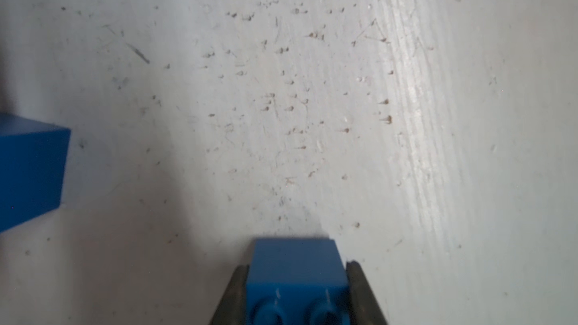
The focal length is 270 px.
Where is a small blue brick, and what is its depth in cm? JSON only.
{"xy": [298, 293], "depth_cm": 7.6}
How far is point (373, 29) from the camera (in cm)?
10.7
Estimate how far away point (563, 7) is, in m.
0.106
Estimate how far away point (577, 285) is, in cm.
11.2
